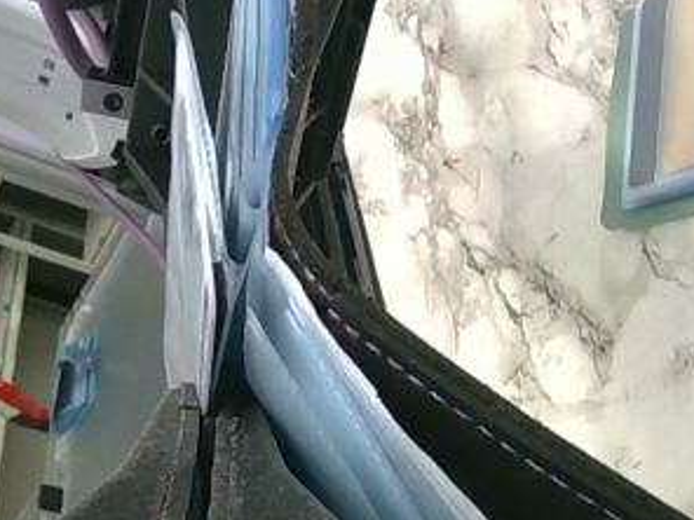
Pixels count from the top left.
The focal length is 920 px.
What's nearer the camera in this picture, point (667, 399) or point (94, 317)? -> Point (667, 399) is closer to the camera.
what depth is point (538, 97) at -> The camera is 18 in from point (538, 97).
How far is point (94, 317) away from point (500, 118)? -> Looks like 27 in.
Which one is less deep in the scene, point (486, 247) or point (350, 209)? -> Should be point (486, 247).
